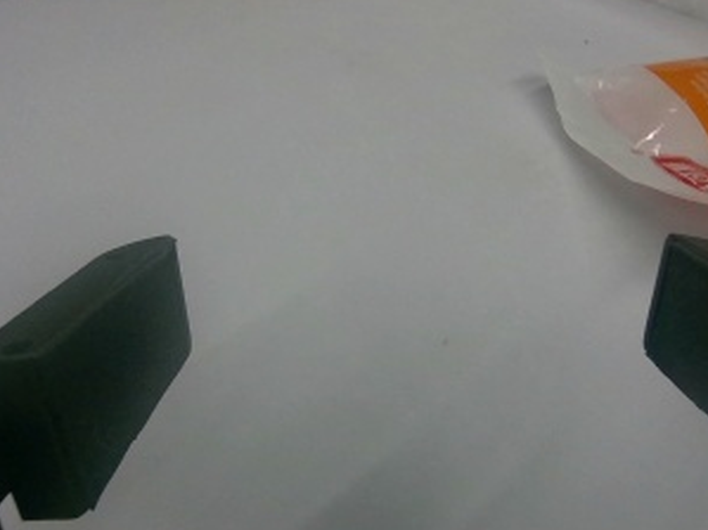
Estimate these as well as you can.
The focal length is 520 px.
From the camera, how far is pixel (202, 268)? In this image, the depth of pixel (202, 268) is roughly 0.184m.
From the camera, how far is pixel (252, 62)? In this image, the depth of pixel (252, 62) is roughly 0.293m.
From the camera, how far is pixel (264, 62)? In this image, the depth of pixel (264, 62) is roughly 0.293m.
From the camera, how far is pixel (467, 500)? In this image, the depth of pixel (467, 500) is roughly 0.128m.
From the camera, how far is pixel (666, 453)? In this image, the depth of pixel (666, 453) is roughly 0.136m.
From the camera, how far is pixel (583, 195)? In this image, the depth of pixel (583, 195) is roughly 0.215m.
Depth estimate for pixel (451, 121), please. Pixel (451, 121) sits 0.252m from the camera.
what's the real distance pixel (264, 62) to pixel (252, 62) Pixel (264, 62) and pixel (252, 62) are 0.007m apart.
